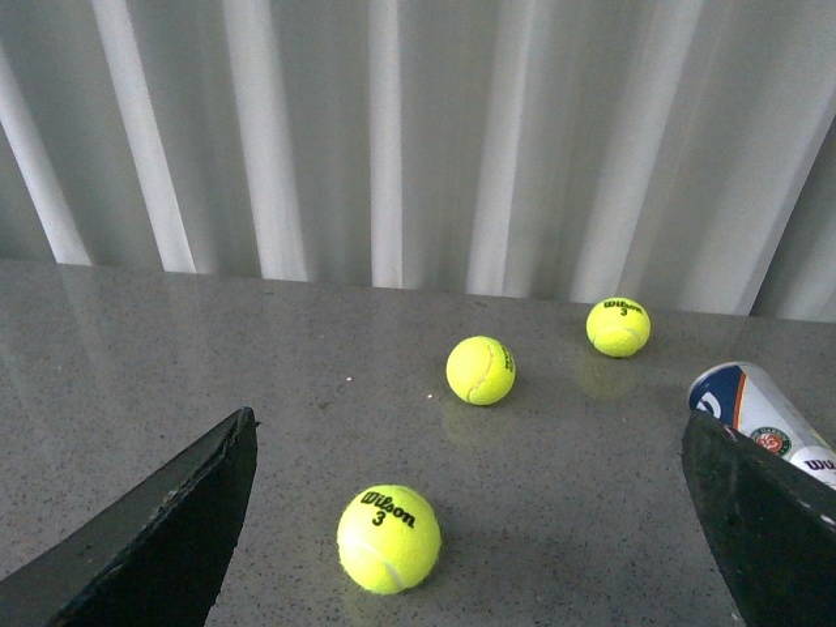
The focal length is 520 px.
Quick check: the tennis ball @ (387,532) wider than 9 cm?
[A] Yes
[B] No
B
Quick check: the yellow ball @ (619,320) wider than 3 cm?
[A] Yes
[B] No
A
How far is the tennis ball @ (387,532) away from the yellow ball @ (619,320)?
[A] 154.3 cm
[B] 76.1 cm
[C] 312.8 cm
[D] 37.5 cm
D
